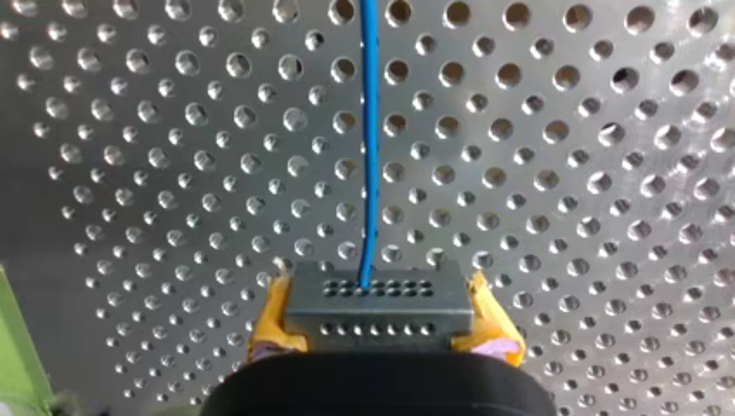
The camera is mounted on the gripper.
### Judge whether the point at (177,23) lies more than 10 cm away from the camera.
Yes.

### Measure how far the point at (52,375) and the point at (260,120) are from each other. In cm, please.
Roughly 21.4 cm.

### Which one is closer up, the point at (143,179) or the point at (52,375)?
The point at (143,179) is in front.

### Looking at this photo, what's the depth of the point at (555,234)? In cm, please.
Roughly 22.0 cm from the viewpoint.

### Need depth of the point at (519,221) from the camera. In cm, please.
Roughly 21.8 cm from the viewpoint.

### Give the depth of the point at (578,73) relative to the camera. In cm, please.
Depth: 18.7 cm.

### the depth at the point at (260,120)? In cm, please.
20.9 cm from the camera.

